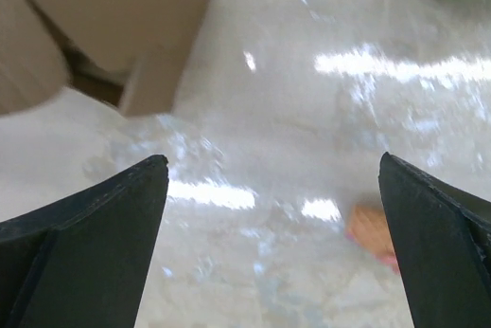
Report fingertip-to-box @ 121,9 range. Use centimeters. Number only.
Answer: 11.6
